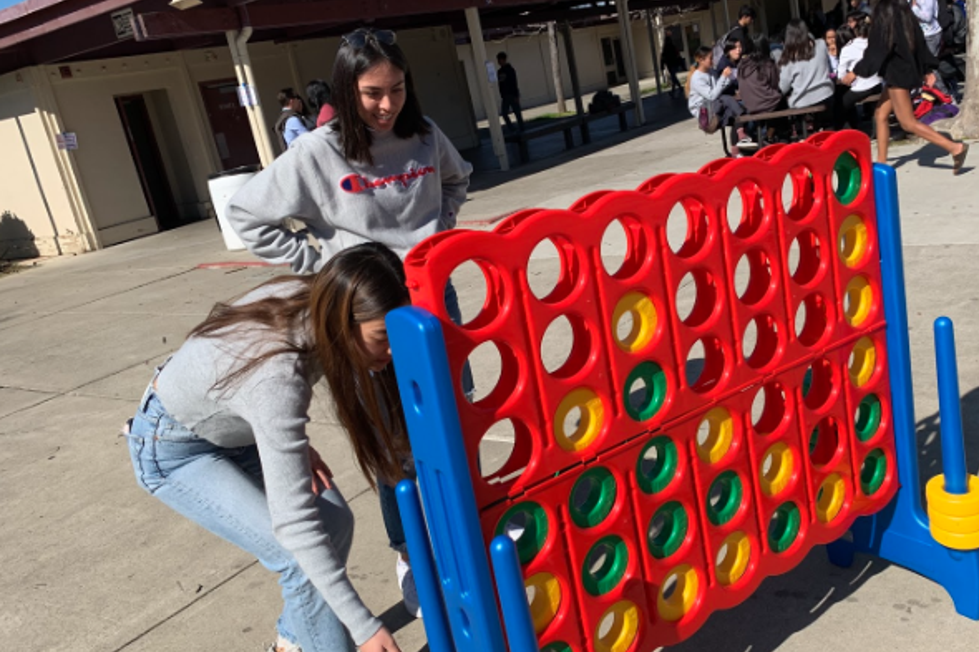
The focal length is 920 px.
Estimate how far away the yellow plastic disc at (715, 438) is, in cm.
235.0
